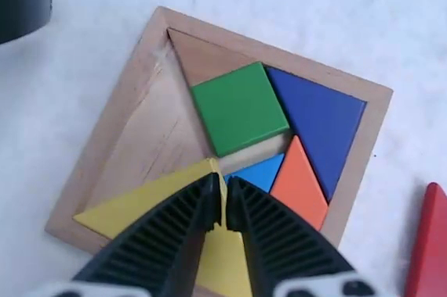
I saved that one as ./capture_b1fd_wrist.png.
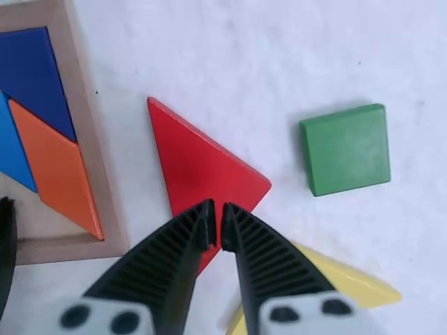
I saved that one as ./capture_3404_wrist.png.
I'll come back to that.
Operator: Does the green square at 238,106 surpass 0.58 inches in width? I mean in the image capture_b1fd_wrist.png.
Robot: Yep.
